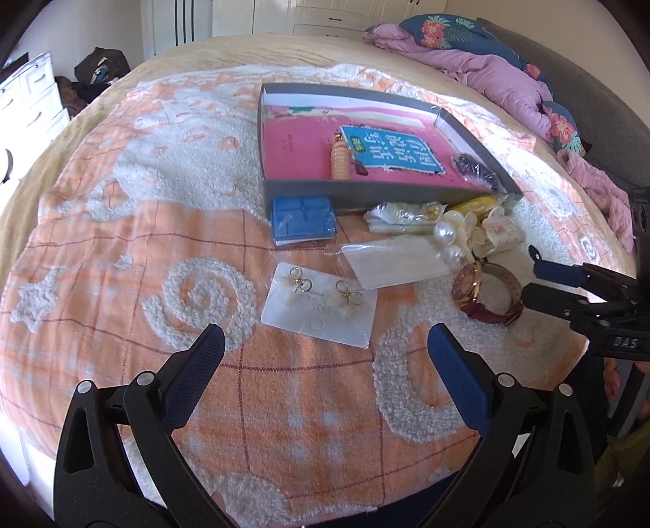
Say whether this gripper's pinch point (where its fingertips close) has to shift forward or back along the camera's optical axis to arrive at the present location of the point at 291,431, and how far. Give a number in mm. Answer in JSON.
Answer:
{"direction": "back", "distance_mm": 19}

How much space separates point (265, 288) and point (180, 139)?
0.233m

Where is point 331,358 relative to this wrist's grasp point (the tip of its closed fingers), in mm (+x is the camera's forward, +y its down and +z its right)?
(5, 22, 4)

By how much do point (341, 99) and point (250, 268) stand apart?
0.301 meters

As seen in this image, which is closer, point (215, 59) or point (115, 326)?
point (115, 326)

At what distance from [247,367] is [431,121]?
448mm

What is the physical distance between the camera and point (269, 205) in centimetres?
17.9

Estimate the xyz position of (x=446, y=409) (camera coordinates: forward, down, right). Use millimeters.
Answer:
(129, 99, 80)

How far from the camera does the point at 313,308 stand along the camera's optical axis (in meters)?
0.146

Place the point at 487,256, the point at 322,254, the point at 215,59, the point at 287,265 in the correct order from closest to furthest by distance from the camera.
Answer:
the point at 287,265
the point at 322,254
the point at 487,256
the point at 215,59

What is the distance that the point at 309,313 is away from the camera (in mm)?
144

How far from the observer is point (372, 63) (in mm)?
672

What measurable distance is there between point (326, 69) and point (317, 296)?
0.572 metres

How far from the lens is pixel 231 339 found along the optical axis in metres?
0.132

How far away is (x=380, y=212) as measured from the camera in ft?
0.617

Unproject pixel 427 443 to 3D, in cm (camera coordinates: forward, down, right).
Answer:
(11.8, 11.8, 6.6)

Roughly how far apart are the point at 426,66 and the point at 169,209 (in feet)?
4.918

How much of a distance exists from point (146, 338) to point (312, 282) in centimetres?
11.2

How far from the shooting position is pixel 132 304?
0.128 m

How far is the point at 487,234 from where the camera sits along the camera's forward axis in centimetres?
19.0

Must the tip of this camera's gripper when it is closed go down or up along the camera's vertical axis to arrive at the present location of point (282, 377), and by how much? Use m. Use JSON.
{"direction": "down", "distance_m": 0.030}

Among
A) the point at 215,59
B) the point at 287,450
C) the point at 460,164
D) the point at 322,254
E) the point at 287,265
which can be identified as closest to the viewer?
the point at 287,450

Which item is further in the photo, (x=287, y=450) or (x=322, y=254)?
(x=322, y=254)

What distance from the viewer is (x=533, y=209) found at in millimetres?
270

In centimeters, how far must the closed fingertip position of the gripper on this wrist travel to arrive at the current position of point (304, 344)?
1.9

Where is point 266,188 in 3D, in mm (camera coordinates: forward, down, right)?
(166, -49, -40)
